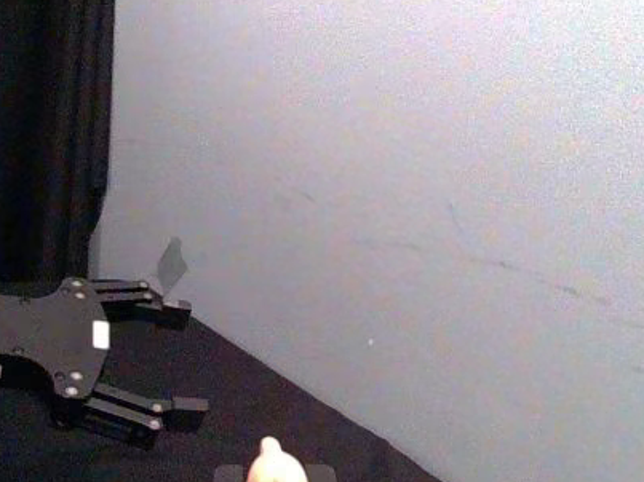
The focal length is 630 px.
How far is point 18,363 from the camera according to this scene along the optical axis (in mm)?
280

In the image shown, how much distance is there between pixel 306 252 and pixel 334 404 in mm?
146

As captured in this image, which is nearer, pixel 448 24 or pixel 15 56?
pixel 448 24

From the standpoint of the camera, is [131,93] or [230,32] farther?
[131,93]

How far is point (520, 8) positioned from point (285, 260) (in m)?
0.302

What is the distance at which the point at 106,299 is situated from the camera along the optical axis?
0.340 metres

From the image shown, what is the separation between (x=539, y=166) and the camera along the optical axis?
45.1 centimetres

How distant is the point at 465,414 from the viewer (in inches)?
19.26

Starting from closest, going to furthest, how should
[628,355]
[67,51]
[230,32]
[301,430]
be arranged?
[628,355] < [301,430] < [230,32] < [67,51]

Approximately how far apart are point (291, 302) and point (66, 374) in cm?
35.7

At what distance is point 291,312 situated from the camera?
62.6 cm

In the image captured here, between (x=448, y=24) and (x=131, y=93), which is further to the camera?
(x=131, y=93)

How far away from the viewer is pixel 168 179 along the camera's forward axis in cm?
78.2

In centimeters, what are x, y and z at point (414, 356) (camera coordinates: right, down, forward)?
(7.5, 9.6, 52.3)

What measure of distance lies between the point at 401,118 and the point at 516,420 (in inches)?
9.85

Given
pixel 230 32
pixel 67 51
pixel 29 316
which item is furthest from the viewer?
pixel 67 51

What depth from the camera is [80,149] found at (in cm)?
87.2

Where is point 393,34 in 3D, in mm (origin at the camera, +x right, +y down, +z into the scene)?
(57, -168, 536)

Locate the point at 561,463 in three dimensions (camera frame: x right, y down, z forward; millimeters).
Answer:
(161, 152, 437)

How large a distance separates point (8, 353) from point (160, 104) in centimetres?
56.7

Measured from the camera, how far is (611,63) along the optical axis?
0.419 meters

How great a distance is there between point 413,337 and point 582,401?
13.8cm

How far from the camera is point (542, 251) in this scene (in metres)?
0.449
